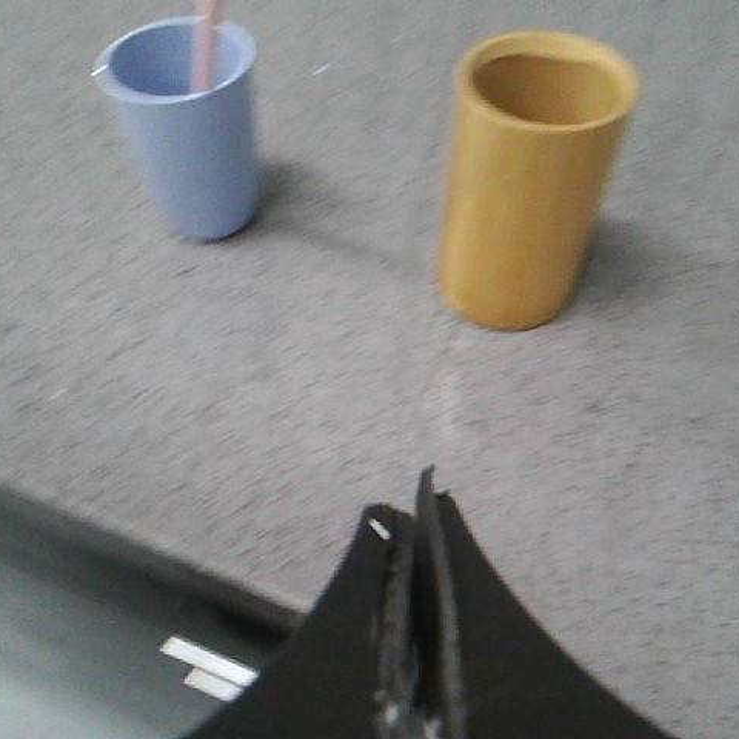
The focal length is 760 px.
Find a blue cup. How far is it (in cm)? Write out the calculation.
Pixel: (187, 137)
Endpoints: (132, 156), (253, 99)
Size in the image = √((253 − 132)² + (156 − 99)²) = 134 px
Actual size ≈ 7.4 cm
Depth = focal length × actual size ÷ size in the image = 760 × 7.4 ÷ 134 = 42.0 cm
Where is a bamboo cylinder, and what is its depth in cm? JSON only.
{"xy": [531, 185], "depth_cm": 34.4}
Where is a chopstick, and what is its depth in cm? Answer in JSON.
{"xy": [205, 33], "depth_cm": 35.3}
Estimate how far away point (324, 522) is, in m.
0.353
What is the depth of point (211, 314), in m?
0.433
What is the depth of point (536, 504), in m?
0.359
